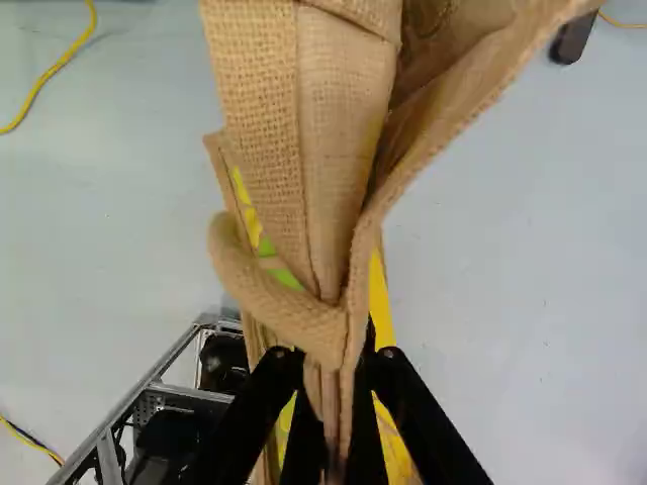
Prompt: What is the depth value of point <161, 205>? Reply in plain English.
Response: Point <161, 205> has a depth from the camera of 26.1 in.

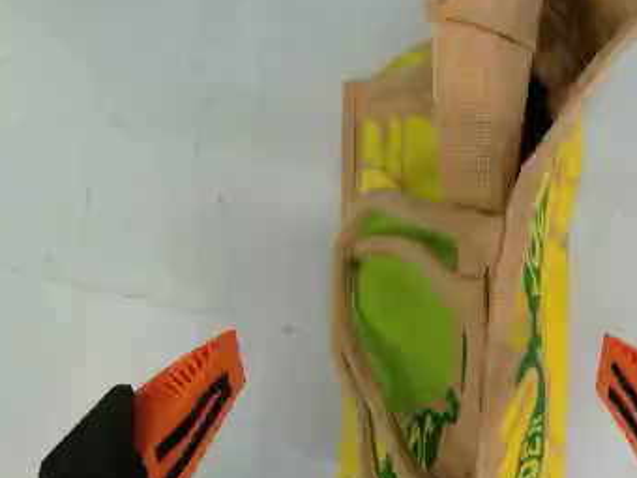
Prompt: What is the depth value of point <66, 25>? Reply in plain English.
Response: Point <66, 25> has a depth from the camera of 19.9 in.

